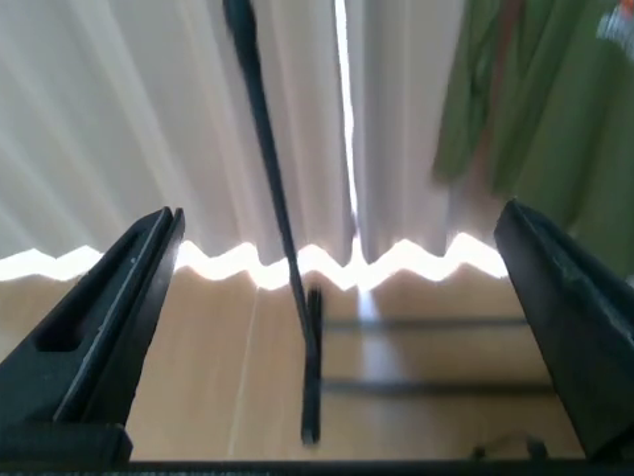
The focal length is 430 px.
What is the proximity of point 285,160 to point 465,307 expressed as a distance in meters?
0.574

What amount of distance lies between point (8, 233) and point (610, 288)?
1.516 meters

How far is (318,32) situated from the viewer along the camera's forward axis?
0.786 m

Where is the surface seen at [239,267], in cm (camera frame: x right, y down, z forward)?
(-22.2, 8.5, 122.5)

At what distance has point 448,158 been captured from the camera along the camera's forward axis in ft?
2.739

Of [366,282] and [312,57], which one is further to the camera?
[366,282]

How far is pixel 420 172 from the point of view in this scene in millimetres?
1018

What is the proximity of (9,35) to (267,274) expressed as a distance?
776 millimetres

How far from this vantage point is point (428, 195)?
1.062 m

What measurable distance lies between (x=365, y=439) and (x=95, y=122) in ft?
3.017

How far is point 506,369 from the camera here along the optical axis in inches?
38.17

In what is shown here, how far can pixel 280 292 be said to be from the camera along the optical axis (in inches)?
45.54

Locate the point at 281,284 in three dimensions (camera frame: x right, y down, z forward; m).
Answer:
(-0.097, 0.128, 1.170)

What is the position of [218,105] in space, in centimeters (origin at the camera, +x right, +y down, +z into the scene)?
(-20.5, -27.6, 88.3)

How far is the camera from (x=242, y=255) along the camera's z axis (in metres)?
1.246

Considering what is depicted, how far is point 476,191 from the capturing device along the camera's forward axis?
1027 mm

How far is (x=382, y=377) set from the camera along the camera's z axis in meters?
0.997

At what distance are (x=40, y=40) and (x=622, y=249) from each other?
42.39 inches

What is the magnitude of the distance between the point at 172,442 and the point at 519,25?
1007 mm

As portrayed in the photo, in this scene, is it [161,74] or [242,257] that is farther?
[242,257]
